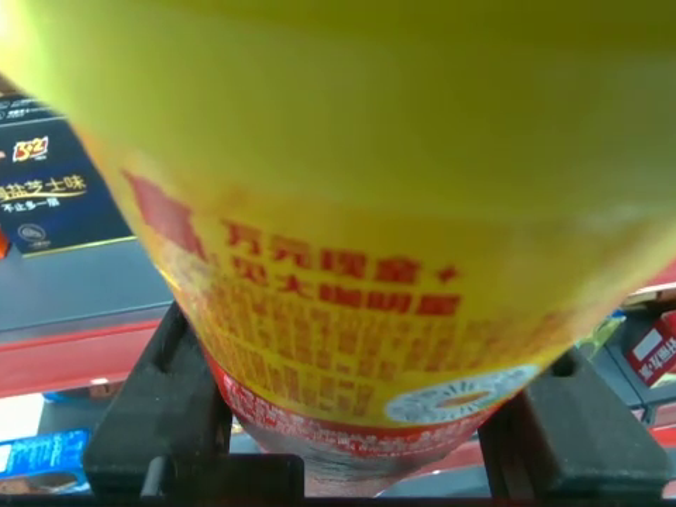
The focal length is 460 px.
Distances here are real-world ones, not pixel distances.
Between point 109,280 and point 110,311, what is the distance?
25 mm

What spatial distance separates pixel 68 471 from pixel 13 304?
0.323 metres

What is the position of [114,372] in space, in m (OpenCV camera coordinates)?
(-0.148, 0.079, 0.298)

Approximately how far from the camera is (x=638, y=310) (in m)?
0.737

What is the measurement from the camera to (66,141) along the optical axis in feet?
0.859

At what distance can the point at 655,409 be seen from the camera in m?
0.695

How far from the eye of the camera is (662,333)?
2.165 ft

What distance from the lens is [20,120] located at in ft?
0.820

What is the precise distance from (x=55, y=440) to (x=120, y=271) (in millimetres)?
353

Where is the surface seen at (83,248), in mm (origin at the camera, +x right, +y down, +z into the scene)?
(-181, -4, 320)

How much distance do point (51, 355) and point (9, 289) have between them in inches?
2.31

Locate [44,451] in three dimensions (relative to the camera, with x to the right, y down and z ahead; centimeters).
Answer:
(-34.2, 23.1, 51.8)

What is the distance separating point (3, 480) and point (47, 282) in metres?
0.364

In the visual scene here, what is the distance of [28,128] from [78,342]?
0.428 feet

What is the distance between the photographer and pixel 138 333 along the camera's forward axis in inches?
11.30

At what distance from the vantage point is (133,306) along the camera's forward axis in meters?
0.291

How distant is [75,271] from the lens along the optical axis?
307mm

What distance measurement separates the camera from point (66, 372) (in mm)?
288
